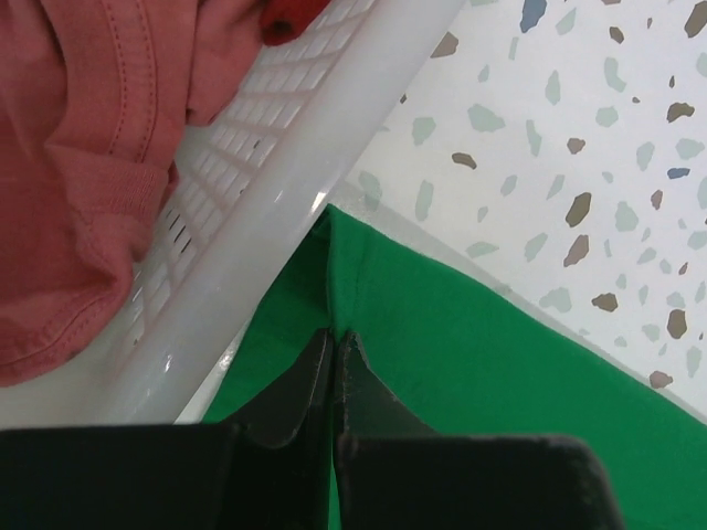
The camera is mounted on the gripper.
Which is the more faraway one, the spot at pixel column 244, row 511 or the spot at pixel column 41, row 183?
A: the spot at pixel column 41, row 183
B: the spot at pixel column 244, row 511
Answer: A: the spot at pixel column 41, row 183
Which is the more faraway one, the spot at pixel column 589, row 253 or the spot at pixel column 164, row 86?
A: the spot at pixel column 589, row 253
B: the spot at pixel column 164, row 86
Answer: A: the spot at pixel column 589, row 253
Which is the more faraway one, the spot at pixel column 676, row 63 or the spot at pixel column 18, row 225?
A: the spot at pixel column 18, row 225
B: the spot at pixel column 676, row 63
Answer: B: the spot at pixel column 676, row 63
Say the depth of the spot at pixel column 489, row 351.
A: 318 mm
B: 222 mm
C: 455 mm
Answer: B: 222 mm
